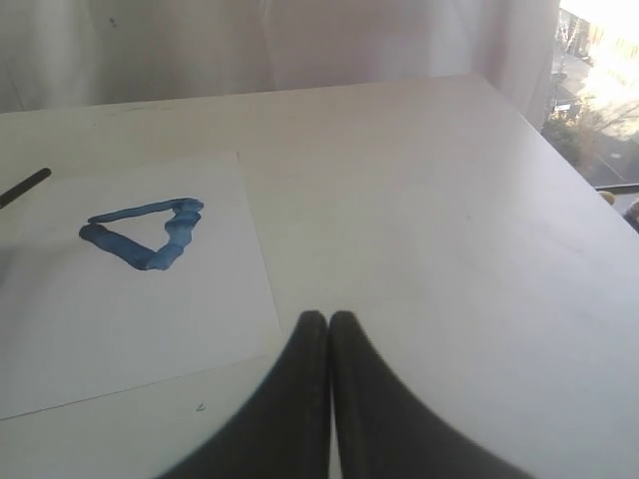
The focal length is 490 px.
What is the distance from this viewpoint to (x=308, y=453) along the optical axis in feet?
0.212

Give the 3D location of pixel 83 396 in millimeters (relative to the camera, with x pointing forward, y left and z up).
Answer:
(305, 144, -109)

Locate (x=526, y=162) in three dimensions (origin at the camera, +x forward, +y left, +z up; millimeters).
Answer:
(506, -213, 58)

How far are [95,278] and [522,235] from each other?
0.349 m

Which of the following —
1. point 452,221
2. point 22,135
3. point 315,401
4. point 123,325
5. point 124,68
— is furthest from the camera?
point 124,68

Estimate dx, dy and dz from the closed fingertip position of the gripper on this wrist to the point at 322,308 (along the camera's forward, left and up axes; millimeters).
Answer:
(233, -2, -31)

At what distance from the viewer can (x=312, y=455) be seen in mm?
64

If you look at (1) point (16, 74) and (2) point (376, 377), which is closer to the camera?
(2) point (376, 377)

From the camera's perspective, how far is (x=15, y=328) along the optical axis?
355 mm

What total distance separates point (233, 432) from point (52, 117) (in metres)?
0.727

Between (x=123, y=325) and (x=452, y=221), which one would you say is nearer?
(x=123, y=325)

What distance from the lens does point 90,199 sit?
498mm

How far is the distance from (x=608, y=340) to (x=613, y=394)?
0.043m

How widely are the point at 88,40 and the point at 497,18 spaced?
618 millimetres

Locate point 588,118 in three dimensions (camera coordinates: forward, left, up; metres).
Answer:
(1.857, -1.010, 0.376)

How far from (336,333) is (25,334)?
32.7 cm

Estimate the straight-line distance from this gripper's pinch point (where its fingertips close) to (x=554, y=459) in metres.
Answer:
0.203

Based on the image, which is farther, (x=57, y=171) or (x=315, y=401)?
(x=57, y=171)

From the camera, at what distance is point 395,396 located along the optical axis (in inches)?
3.13

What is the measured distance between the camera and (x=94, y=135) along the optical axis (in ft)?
2.058

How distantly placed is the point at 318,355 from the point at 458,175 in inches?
16.90

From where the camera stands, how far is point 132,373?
12.45 inches

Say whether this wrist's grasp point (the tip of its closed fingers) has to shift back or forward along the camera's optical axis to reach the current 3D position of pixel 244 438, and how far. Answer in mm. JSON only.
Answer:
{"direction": "back", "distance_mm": 51}

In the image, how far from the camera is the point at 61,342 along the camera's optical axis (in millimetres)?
342

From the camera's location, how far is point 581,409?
279 millimetres

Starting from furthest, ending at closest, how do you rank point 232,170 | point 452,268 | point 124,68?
point 124,68 > point 232,170 > point 452,268

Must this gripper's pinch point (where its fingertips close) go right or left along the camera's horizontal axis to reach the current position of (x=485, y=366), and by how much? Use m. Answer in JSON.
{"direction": "right", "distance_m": 0.102}
